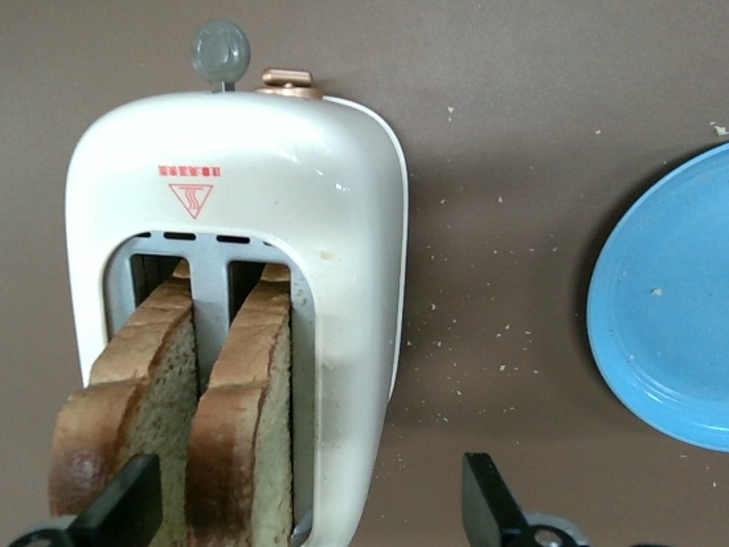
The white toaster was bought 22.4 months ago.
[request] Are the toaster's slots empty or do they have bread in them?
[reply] They have bread in them.
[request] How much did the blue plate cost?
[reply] Can't tell from the photo.
[request] The white toaster at pixel (234, 198) from the spot at (318, 65), distance? (Unit: centimetres) Answer in a sentence.
[reply] The white toaster at pixel (234, 198) and the spot at (318, 65) are 17.3 centimetres apart.
[request] How much distance separates the camera from the spot at (318, 65)? (Unit: centimetres) Answer in a sentence.
[reply] The estimated depth of the spot at (318, 65) from the camera is 32.1 centimetres.
[request] From where this photo was taken, how far away is the spot at (705, 521)? (Unit: centimetres) Answer in a sentence.
[reply] The distance from the camera to the spot at (705, 521) is 37.6 centimetres.
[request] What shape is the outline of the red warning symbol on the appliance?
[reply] A triangle.
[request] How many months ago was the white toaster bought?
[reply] 22.4 months ago.
[request] Report the depth value at the white toaster at pixel (234, 198). (Unit: centimetres) Answer in a sentence.
[reply] The camera's distance to the white toaster at pixel (234, 198) comes out to 18.4 centimetres.
